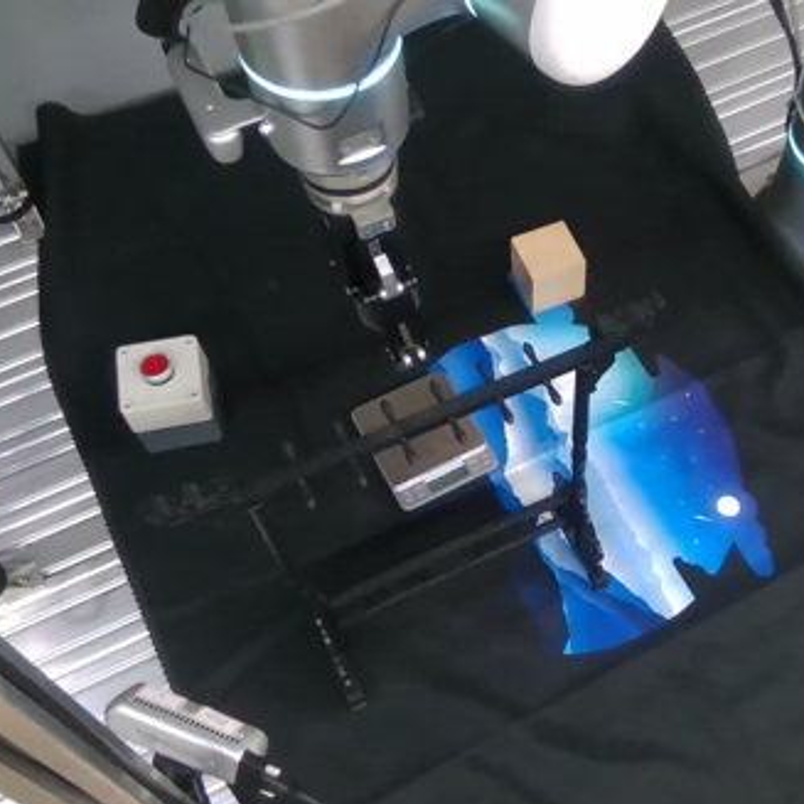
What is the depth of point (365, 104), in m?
0.705
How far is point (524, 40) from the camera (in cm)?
64.0
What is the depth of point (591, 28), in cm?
62.3
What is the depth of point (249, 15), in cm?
63.7
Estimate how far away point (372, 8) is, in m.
0.648
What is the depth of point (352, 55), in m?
0.664
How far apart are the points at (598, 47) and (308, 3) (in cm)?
16.2
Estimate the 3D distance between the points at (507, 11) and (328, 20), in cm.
10.1
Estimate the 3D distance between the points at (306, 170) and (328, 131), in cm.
4.5
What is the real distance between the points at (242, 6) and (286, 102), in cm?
7.6
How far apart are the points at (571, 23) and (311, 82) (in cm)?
16.4
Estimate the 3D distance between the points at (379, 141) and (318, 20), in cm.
11.1
